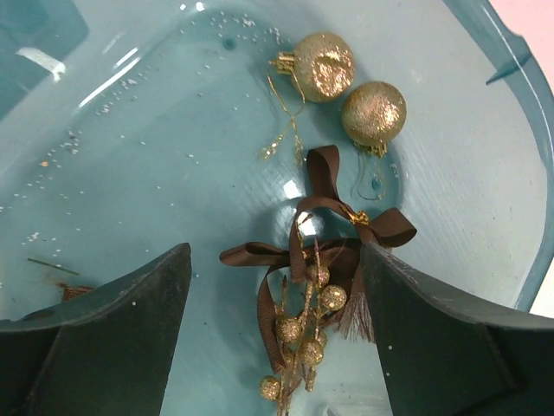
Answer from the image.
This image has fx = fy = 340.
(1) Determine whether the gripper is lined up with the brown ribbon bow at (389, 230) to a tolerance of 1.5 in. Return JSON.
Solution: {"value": false}
